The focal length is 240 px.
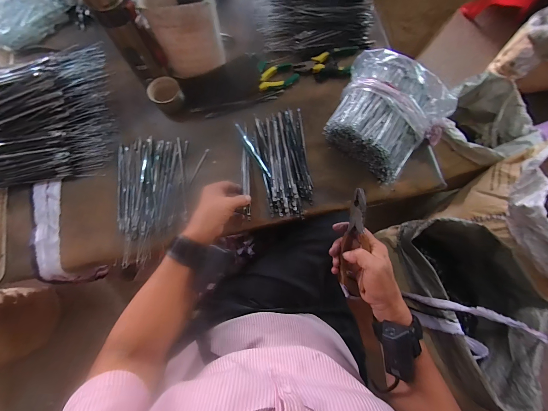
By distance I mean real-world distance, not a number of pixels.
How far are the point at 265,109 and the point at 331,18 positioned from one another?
25.4 centimetres

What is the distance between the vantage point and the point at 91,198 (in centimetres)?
49.1

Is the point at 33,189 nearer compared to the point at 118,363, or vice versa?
the point at 118,363

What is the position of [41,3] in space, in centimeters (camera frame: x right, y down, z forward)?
(-54.0, -46.9, 55.9)

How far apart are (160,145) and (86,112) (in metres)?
0.17

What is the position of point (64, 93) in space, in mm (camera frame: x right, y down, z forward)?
(-417, -223, 480)

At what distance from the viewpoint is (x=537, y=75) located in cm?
118.2

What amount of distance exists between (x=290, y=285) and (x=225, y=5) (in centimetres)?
69.9

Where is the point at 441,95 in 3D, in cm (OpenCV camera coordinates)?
(31.8, -20.9, 45.7)

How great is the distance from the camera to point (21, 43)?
557 mm

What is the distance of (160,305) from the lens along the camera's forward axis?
331mm

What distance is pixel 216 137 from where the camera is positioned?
1.714 feet

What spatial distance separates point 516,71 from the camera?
1218 mm

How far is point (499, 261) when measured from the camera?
60.9 centimetres

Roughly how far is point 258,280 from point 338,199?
23.3 cm

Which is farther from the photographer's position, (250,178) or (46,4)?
(46,4)

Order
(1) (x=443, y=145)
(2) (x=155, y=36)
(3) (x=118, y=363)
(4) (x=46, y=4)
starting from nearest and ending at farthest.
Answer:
(3) (x=118, y=363)
(2) (x=155, y=36)
(4) (x=46, y=4)
(1) (x=443, y=145)

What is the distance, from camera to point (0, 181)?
18.45 inches

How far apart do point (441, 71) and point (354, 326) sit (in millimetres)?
1803

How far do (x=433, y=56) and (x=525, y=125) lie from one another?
1005mm

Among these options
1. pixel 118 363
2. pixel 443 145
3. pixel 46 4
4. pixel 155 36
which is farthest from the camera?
pixel 443 145

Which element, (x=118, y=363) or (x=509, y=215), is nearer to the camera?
(x=118, y=363)

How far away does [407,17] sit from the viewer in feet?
2.92
